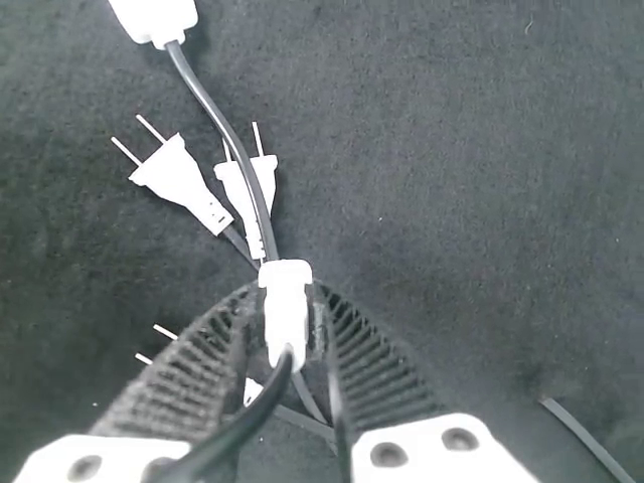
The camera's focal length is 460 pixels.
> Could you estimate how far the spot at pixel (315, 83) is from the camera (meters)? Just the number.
0.188
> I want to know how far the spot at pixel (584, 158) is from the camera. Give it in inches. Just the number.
7.9
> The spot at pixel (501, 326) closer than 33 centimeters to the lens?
yes
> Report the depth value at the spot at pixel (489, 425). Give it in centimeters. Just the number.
19.0
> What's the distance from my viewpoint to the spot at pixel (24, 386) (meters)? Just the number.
0.172
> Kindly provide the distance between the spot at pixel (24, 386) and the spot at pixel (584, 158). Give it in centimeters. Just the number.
24.5
